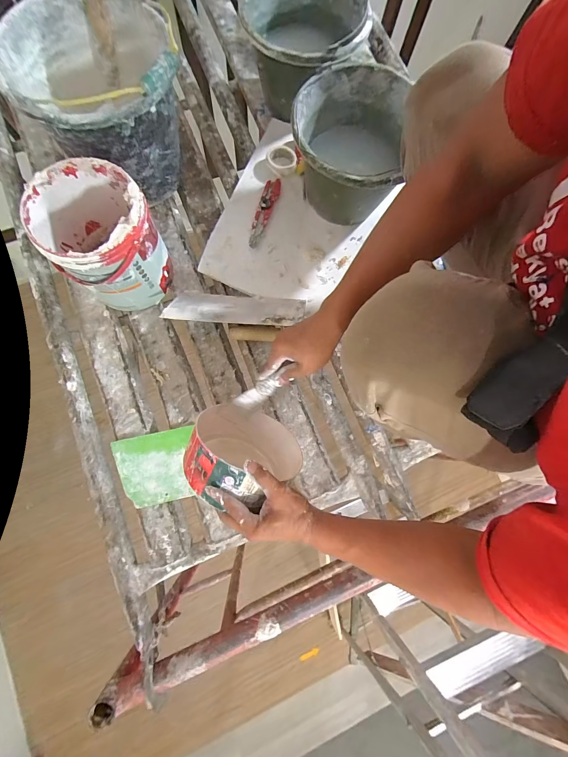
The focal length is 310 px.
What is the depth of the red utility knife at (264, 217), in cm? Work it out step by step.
Edge pixels: (276, 178), (251, 248)
True span across the view ≈ 16.0 cm
Span in the image = √((276 − 251)² + (248 − 178)²) = 74 px
Depth = focal length × true span / span in the image = 310 × 16.0 / 74 = 67.0 cm
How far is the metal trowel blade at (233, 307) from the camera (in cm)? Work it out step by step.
Edge pixels: (168, 305), (304, 314)
True span across the view ≈ 26.7 cm
Span in the image = √((304 − 168)² + (314 − 305)²) = 136 px
Depth = focal length × true span / span in the image = 310 × 26.7 / 136 = 60.9 cm
